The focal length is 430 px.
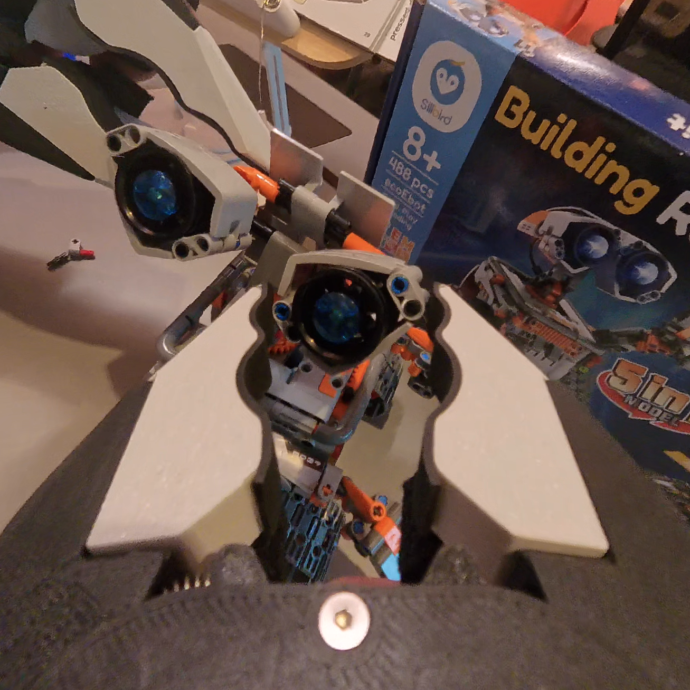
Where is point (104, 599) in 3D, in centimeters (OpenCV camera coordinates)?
(-3.1, 3.2, 5.6)

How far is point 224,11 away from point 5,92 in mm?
231

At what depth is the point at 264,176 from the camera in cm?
16.6

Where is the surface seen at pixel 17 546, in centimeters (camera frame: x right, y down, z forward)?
(-4.7, 2.8, 6.2)

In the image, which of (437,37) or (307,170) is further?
(437,37)

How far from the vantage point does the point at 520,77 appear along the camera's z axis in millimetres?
206

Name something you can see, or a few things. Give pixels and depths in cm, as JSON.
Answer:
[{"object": "kit box", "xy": [611, 204], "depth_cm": 21.0}]

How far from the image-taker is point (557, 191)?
224 mm

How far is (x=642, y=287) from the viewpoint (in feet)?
0.724

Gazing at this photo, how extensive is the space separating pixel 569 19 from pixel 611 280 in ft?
5.014

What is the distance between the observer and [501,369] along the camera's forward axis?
94 millimetres

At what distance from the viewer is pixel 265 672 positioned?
0.154 ft

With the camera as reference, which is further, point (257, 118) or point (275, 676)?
point (257, 118)

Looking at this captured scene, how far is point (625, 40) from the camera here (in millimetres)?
993

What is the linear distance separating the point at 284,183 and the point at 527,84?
0.461 ft

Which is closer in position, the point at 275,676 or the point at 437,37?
the point at 275,676

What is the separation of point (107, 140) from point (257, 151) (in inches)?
2.10

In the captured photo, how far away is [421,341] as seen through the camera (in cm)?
17.9
